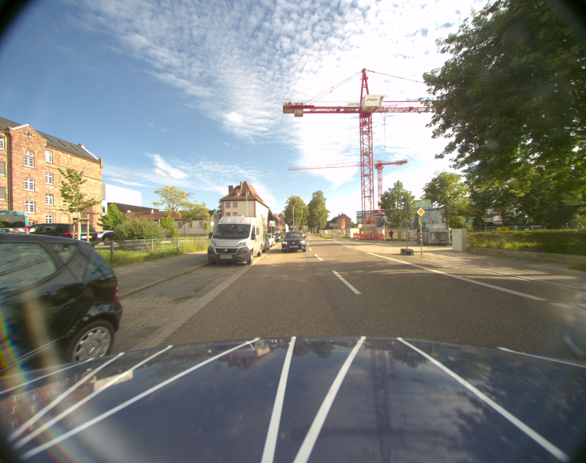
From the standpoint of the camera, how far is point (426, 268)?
839 centimetres

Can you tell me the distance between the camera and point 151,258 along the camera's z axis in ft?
37.6

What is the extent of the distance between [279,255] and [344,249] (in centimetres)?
561

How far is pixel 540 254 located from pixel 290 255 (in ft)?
40.9

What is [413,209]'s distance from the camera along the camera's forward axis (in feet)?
104

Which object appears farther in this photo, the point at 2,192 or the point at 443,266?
the point at 2,192

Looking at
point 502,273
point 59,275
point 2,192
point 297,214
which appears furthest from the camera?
point 297,214

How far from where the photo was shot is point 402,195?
107ft

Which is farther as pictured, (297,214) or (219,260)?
(297,214)

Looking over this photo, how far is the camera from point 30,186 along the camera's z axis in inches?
1346

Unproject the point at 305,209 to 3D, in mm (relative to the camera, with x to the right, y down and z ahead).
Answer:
(4116, -8510, 73667)

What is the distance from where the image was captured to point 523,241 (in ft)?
33.0

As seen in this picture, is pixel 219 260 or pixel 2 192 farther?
pixel 2 192

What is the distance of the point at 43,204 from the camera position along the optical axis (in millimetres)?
35732

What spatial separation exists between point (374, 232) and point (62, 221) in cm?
5995

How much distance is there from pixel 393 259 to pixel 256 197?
189ft

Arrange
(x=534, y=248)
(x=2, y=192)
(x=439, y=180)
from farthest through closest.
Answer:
(x=2, y=192) → (x=439, y=180) → (x=534, y=248)

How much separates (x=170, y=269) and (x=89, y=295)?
7655 millimetres

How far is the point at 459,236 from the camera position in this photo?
13013mm

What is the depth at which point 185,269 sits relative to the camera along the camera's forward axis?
8902 millimetres

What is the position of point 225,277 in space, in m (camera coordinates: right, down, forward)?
(-2.65, 1.67, 7.92)

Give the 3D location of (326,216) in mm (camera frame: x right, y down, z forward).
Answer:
(12142, -6413, 77618)

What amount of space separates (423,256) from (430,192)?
45.1ft
